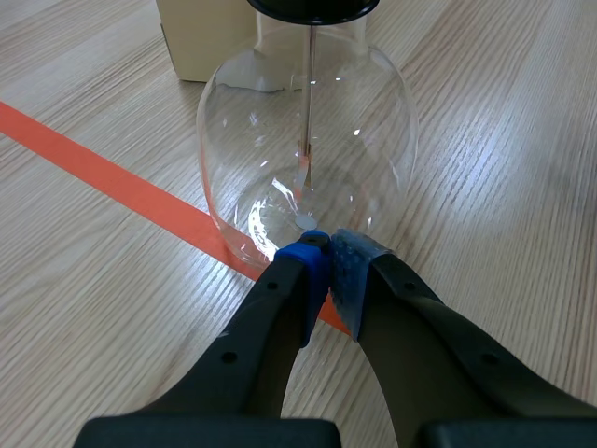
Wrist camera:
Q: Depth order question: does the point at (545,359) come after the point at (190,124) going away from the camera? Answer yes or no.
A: no
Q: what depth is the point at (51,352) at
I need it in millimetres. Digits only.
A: 161
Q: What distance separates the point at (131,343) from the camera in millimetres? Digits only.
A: 163
